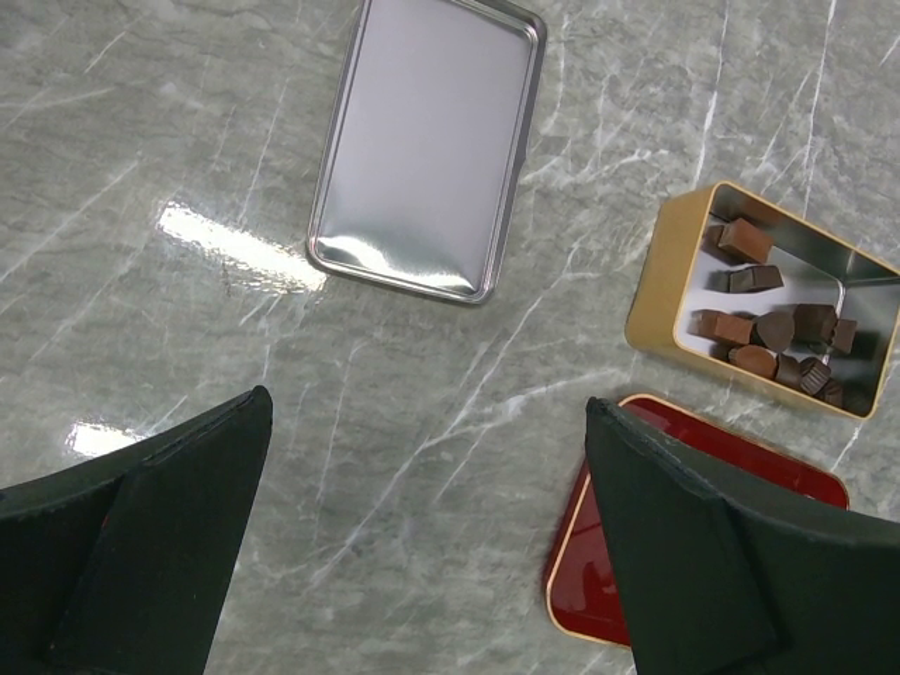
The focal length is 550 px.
Say the depth of the red tray at pixel column 582, row 594. No need to be exact.
379 mm.
How far sideways must you move the gripper to be aligned with the red tray at pixel column 582, row 594? No need to be exact.
99 mm right.
